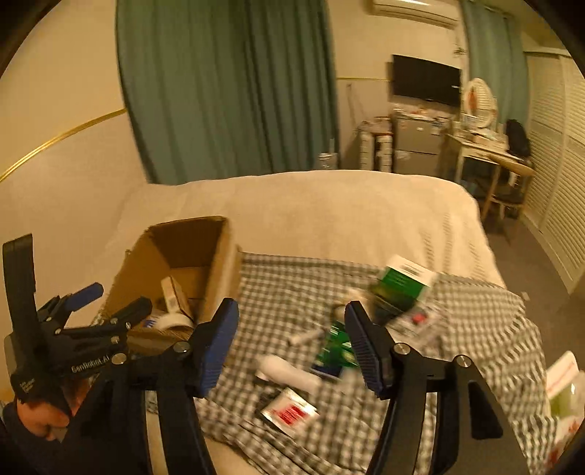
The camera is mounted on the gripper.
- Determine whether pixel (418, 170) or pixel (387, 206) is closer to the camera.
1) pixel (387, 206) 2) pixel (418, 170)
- 1) pixel (387, 206)
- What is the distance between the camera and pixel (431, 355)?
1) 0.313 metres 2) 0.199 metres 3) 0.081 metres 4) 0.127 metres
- 1) 0.313 metres
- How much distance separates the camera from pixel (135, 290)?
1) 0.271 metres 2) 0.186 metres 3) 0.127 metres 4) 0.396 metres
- 4) 0.396 metres
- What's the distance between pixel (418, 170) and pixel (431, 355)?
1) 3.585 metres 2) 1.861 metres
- 2) 1.861 metres
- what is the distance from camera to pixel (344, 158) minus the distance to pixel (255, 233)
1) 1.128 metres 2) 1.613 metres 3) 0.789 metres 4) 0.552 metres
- 2) 1.613 metres
